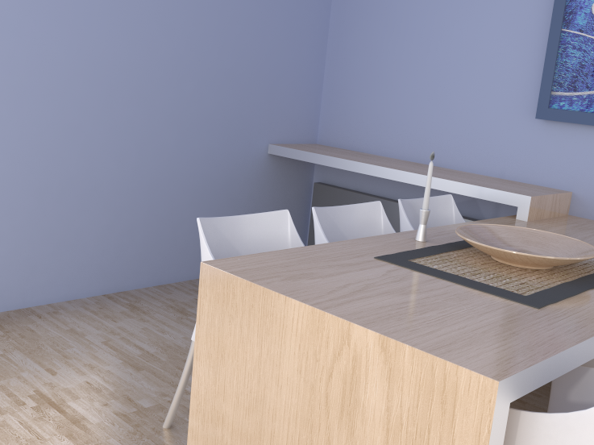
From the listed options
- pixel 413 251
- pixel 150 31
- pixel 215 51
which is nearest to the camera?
pixel 413 251

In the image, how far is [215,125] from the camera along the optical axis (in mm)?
4277

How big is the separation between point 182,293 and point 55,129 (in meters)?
1.18

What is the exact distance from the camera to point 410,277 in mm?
2224

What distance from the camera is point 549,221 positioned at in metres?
3.50

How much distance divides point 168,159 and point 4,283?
44.1 inches

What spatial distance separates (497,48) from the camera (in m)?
3.95

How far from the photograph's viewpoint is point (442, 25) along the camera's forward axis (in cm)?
419

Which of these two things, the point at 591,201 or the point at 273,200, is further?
the point at 273,200

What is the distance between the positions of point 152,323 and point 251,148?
1.41 meters

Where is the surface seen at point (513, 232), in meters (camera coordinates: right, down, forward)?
(0.84, 0.04, 2.77)

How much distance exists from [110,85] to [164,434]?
1.94 metres

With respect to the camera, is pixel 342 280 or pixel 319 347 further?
pixel 342 280

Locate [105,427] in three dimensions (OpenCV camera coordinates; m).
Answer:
(-0.69, 0.73, 2.56)

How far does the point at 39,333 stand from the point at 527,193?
242 centimetres

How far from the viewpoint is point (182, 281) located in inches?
171

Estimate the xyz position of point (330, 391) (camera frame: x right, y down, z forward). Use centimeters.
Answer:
(9, 43, 183)

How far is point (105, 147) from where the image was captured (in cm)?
378

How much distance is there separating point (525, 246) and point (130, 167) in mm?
2188

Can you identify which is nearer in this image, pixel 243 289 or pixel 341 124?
pixel 243 289

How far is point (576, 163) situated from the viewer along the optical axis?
12.1ft

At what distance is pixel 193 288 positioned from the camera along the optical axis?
424 centimetres

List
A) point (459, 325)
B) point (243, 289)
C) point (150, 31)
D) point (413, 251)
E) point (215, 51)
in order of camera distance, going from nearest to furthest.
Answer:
1. point (459, 325)
2. point (243, 289)
3. point (413, 251)
4. point (150, 31)
5. point (215, 51)
